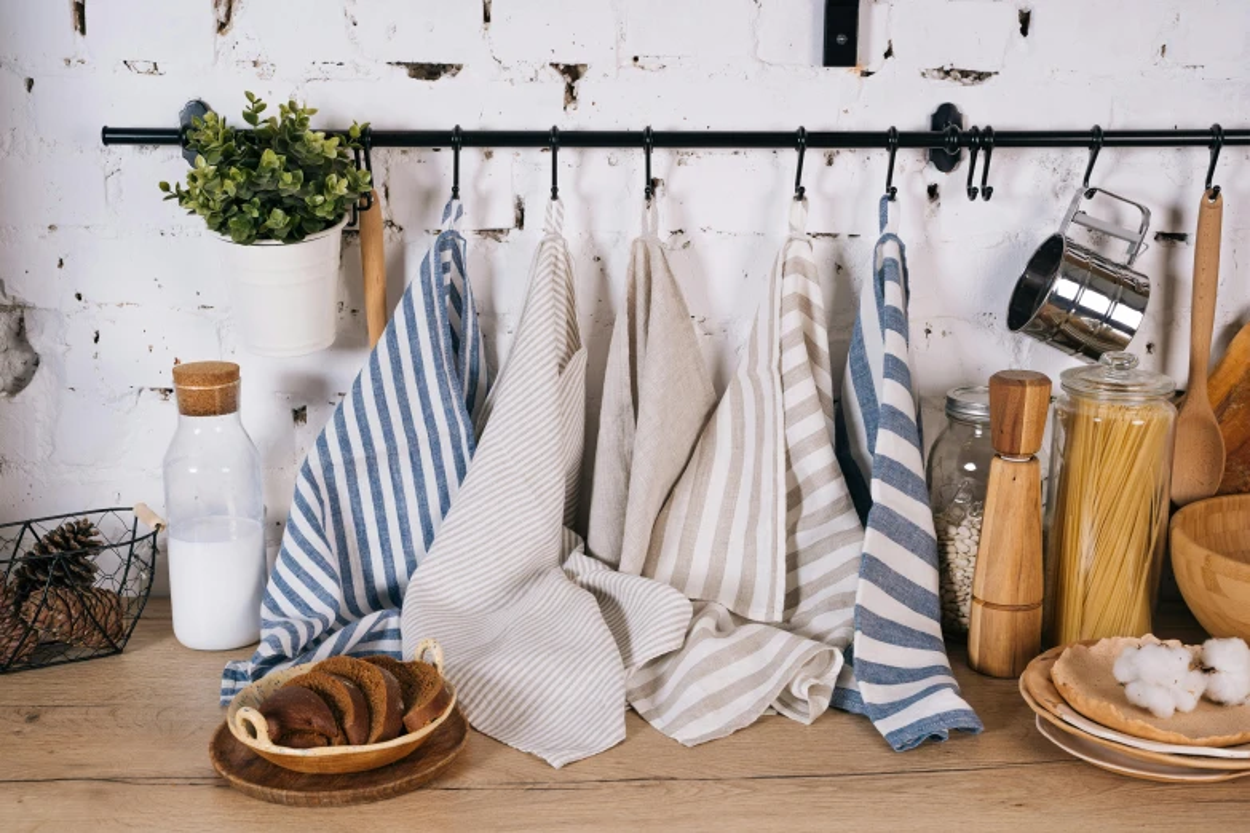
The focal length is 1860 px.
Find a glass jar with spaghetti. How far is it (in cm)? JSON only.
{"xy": [1108, 500], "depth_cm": 167.4}
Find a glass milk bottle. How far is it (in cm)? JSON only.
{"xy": [213, 513], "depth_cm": 175.7}
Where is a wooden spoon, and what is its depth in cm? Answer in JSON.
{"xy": [1198, 406], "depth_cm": 182.7}
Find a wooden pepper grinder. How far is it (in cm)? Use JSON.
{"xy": [1009, 530], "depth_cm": 164.7}
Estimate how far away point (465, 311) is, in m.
1.79
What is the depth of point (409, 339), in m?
1.75
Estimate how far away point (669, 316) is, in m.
1.75
